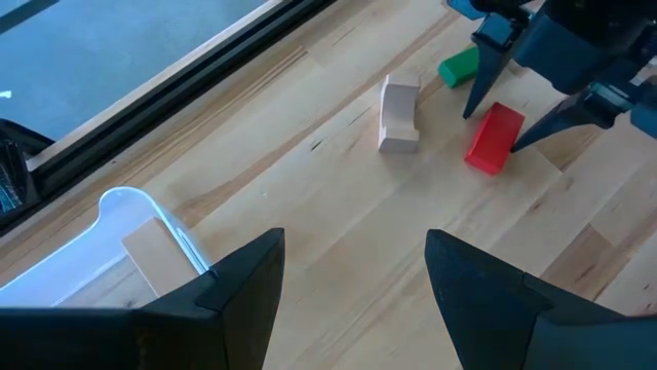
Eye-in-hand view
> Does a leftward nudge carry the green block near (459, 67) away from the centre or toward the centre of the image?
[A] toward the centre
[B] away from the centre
A
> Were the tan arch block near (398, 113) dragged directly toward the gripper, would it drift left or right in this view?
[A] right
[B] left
B
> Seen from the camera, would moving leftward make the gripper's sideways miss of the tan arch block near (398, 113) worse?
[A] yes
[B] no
A
